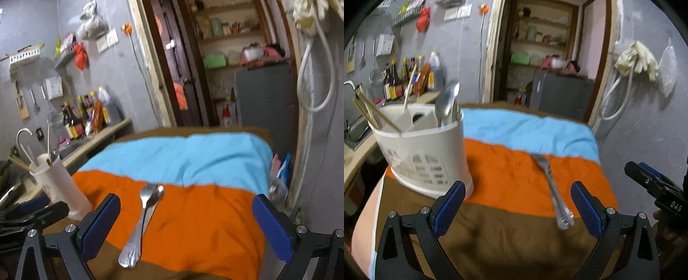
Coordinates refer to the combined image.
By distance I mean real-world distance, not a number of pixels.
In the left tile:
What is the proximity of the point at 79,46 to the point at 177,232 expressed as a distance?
114.1cm

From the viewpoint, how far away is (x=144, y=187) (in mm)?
286

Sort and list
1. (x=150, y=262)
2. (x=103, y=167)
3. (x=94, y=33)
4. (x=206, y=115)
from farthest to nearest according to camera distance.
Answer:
(x=206, y=115) > (x=94, y=33) > (x=103, y=167) > (x=150, y=262)

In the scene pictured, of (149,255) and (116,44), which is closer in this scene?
(149,255)

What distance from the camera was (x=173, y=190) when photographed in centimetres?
28.0

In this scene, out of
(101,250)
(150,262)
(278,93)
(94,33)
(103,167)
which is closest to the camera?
(150,262)

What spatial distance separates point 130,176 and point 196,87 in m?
1.256

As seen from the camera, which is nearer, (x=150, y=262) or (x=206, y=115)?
(x=150, y=262)

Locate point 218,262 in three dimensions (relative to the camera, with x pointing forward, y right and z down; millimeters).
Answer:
(138, 51, 142)

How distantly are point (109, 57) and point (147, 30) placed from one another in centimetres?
27.6

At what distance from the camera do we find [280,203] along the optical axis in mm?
826

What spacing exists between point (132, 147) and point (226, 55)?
175.0cm

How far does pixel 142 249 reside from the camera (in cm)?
17.9

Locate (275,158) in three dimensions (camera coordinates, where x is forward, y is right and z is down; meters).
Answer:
(1.023, 0.781, 0.130)

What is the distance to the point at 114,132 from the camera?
2.708ft

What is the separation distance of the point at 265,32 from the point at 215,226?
192.0 cm

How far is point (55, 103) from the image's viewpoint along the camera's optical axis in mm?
929

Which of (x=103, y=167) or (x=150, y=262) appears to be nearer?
(x=150, y=262)

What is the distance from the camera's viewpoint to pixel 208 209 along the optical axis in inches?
8.58

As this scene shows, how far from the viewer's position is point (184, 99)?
4.911 ft

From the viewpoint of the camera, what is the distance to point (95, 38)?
75.2 cm

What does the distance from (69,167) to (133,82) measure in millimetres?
538

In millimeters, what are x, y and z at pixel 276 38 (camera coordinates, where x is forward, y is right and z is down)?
(1122, 1041, -1083)
